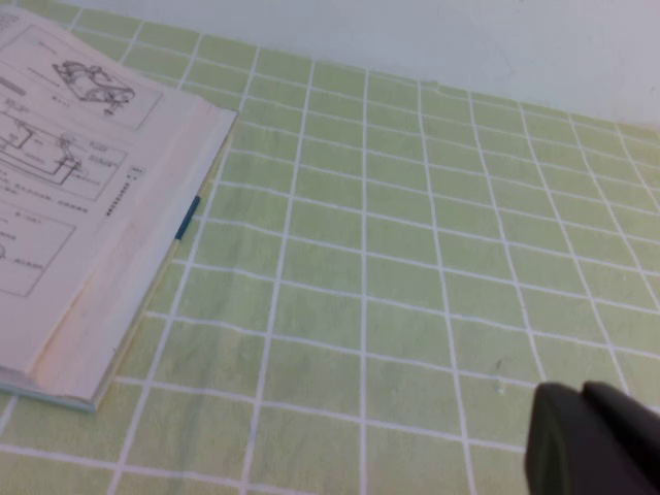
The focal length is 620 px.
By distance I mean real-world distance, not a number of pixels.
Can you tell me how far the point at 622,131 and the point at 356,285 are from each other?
374mm

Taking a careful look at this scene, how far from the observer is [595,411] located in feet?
0.334

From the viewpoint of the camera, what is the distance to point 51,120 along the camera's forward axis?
0.370 metres

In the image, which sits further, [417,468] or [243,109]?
[243,109]

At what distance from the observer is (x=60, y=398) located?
0.841 feet

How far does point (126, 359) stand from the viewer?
0.278 m

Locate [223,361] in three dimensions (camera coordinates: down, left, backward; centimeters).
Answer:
(4.7, 4.9, -29.0)

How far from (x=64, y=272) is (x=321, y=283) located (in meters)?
0.130

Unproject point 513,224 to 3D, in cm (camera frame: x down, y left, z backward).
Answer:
(-2.5, -12.7, -43.2)

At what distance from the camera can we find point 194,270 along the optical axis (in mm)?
329

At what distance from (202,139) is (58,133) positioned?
0.090 meters

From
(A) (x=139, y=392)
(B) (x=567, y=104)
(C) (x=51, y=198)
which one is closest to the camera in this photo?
(A) (x=139, y=392)

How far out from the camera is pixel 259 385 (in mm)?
285

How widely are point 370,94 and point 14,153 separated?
29.0 cm

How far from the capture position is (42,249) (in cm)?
30.5

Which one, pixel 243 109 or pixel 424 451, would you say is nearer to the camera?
pixel 424 451

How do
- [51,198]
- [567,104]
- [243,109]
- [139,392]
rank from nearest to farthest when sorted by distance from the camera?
[139,392] → [51,198] → [243,109] → [567,104]

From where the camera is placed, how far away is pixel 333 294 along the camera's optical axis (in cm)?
34.0

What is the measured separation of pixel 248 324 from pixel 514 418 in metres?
0.138

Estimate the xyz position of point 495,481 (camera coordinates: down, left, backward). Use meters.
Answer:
(0.097, -0.074, -0.278)

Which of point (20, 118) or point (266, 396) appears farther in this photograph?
point (20, 118)

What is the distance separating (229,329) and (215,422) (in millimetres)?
52

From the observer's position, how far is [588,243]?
0.435m
